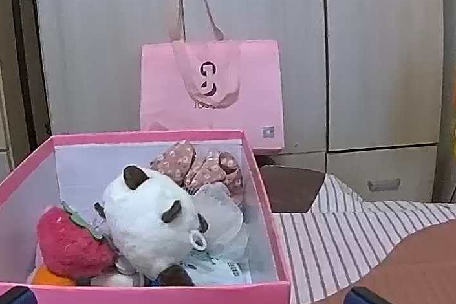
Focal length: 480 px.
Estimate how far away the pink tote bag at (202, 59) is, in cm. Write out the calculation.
Physical size ≈ 31.8 cm
Edges: (142, 49), (280, 73)
Apparent size = √((280 − 142)² + (73 − 49)²) = 140 px
Depth = focal length × physical size ÷ apparent size = 480 × 31.8 ÷ 140 = 109.0 cm
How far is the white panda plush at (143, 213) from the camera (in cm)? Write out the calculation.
Physical size ≈ 7.9 cm
Edges: (111, 182), (187, 255)
Apparent size = √((187 − 111)² + (255 − 182)²) = 105 px
Depth = focal length × physical size ÷ apparent size = 480 × 7.9 ÷ 105 = 36.1 cm
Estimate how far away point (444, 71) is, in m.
1.183
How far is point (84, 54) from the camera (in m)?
1.132
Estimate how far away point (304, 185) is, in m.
0.694
